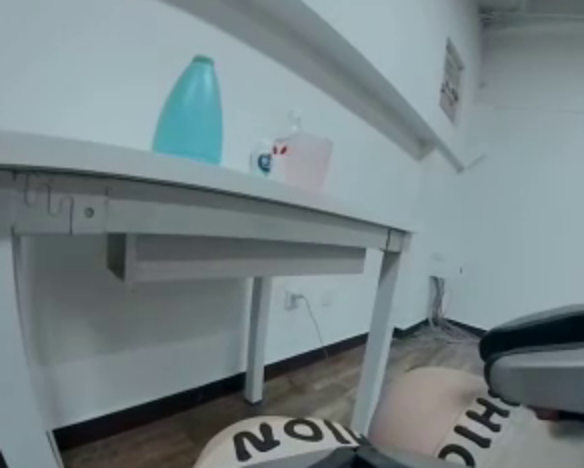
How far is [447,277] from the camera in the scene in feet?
7.739

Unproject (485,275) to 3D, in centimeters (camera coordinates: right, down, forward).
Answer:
(172.3, 31.2, 235.3)

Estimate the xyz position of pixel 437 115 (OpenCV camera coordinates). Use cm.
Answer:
(94.9, -85.5, 191.8)

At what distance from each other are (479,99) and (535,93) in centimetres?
53.7

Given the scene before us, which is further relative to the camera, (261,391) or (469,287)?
(469,287)

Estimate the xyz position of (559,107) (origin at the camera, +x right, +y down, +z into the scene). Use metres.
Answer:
(2.288, -1.296, 2.075)

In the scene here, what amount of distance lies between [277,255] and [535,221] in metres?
2.643

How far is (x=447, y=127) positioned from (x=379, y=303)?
1.909m

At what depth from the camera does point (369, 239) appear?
0.616 meters

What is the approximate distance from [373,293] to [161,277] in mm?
1716

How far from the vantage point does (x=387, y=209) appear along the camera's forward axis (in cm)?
188.4

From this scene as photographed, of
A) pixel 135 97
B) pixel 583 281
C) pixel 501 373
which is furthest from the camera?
pixel 583 281

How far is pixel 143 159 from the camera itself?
26.7 cm

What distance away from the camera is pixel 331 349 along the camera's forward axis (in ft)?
5.385

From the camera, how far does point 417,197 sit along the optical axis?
7.139 feet

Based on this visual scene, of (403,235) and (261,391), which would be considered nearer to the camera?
(403,235)

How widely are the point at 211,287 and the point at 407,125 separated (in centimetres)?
161.2

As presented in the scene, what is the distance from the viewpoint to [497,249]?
231.1 centimetres

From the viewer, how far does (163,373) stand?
957mm

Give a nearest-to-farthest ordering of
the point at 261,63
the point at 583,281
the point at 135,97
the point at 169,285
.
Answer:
the point at 135,97
the point at 169,285
the point at 261,63
the point at 583,281

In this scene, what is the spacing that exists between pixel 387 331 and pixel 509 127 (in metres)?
2.711

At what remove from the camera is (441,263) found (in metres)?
2.410

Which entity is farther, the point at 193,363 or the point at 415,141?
the point at 415,141
